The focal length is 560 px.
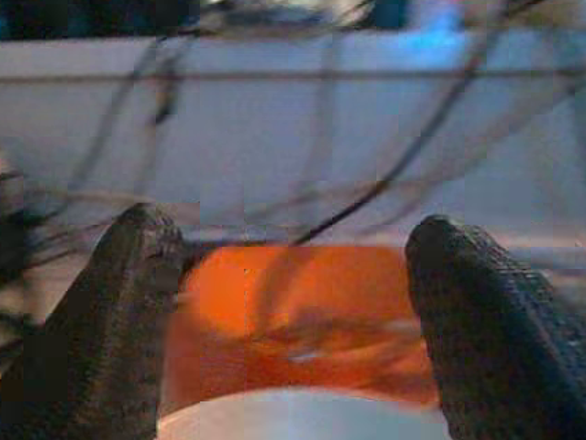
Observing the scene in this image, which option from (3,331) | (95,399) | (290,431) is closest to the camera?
(95,399)

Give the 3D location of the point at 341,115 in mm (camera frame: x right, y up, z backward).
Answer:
(44, 99, -533)

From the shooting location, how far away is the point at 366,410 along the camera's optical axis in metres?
0.234

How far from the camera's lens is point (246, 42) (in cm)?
51.5

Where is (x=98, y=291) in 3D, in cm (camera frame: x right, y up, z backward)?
(-2.6, -1.0, -7.2)

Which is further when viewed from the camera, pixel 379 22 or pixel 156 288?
pixel 379 22

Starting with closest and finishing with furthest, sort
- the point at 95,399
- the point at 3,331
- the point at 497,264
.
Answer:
the point at 95,399, the point at 497,264, the point at 3,331

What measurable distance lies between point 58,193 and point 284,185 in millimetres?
244

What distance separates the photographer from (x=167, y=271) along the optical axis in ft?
0.293

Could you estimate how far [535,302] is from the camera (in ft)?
0.237

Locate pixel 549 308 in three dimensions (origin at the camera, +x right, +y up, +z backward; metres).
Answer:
(0.031, -0.011, -0.071)

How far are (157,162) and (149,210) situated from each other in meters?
0.485

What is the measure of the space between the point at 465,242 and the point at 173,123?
1.625 feet

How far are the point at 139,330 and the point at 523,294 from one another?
0.050 meters

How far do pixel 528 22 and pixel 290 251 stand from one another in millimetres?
289

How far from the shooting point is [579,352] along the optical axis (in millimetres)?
65

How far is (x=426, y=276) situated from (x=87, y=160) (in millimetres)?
535

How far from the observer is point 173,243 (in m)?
0.093

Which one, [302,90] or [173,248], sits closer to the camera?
[173,248]

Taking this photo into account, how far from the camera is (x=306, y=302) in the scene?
45.2 cm

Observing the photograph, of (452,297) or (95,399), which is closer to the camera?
(95,399)

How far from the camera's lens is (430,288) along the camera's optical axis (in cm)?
9.5

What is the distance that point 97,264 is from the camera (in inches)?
3.10
